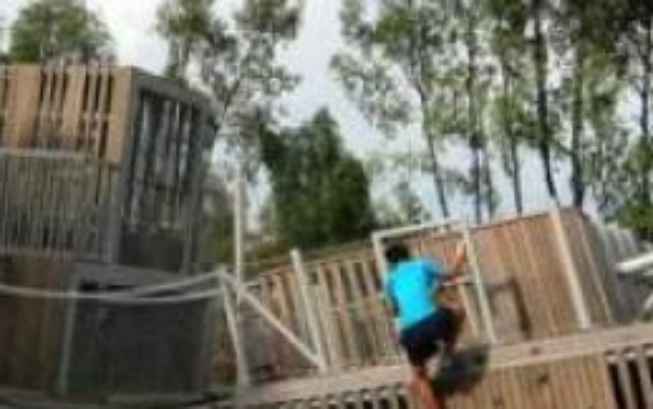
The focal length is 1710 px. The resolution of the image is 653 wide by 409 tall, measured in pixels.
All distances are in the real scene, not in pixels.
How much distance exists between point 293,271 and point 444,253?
50.5 inches

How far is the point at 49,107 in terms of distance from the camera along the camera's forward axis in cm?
1592

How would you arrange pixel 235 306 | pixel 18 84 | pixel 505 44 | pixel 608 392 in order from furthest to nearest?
pixel 505 44 → pixel 18 84 → pixel 235 306 → pixel 608 392

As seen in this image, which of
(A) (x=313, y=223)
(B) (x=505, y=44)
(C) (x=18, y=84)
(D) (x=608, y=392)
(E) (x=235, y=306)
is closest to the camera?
(D) (x=608, y=392)

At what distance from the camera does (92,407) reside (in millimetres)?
14288

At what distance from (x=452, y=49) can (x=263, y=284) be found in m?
17.7

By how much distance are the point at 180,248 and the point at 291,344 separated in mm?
3273

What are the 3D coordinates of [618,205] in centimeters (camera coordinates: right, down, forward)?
(495, 2, 2957)

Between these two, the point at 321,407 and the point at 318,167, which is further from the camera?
the point at 318,167

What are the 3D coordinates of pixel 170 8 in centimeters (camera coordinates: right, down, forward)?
(-319, -399, 3480)

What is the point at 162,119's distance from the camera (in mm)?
16139

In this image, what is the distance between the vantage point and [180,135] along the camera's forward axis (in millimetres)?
16494

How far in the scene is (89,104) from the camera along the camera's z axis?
15677mm

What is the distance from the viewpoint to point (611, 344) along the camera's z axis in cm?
1143

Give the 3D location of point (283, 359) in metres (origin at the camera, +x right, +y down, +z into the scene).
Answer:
(-0.35, 1.27, 13.96)

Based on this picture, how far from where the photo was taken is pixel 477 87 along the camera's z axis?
1211 inches

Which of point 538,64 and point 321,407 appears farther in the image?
point 538,64

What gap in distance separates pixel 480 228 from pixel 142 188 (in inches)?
163

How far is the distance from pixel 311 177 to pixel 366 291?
24.5 metres

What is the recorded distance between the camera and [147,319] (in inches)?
578

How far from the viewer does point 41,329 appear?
46.7ft

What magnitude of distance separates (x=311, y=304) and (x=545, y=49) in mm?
18163
